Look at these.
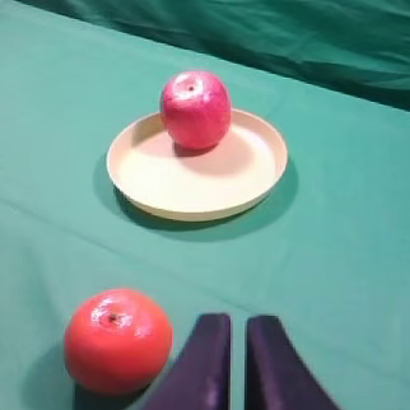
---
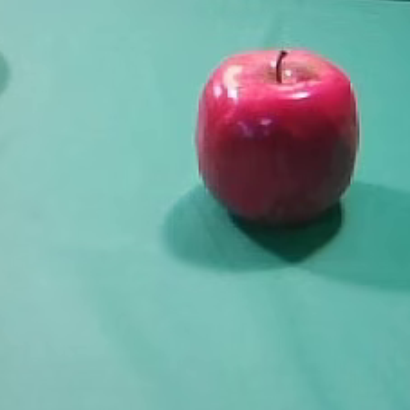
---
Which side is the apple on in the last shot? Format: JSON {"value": "right"}
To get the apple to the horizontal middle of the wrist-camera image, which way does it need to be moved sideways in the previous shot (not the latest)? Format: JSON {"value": "right"}
